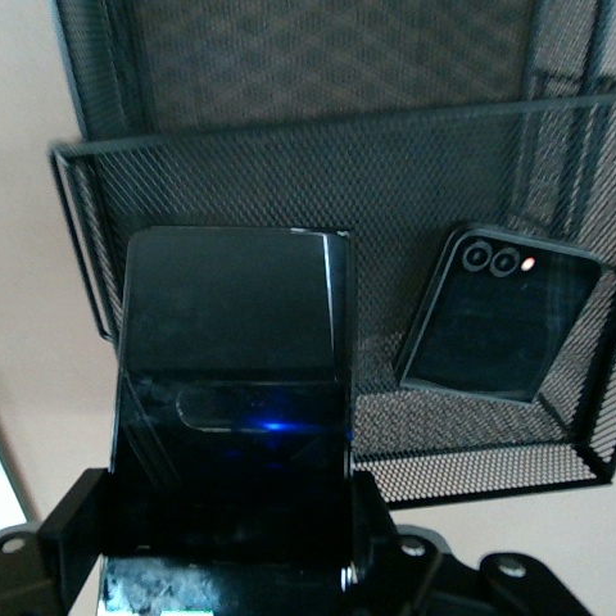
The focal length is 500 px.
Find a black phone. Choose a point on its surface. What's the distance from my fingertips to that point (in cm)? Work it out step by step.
Where the fingertips would meet: pixel (232, 490), depth ≈ 16.4 cm
Black phone: pixel (508, 294), depth ≈ 22.4 cm
Forward = object depth - fingertip depth = 22.4 - 16.4 = 6.0 cm
Right of the fingertips ≈ 12.1 cm
Down from the fingertips ≈ -6.7 cm
Total distance = √(forward² + right² + down²) = √(6.0² + 12.1² + (-6.7)²) = 15.1 cm
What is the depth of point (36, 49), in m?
0.29
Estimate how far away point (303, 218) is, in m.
0.23
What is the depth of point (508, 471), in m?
0.28
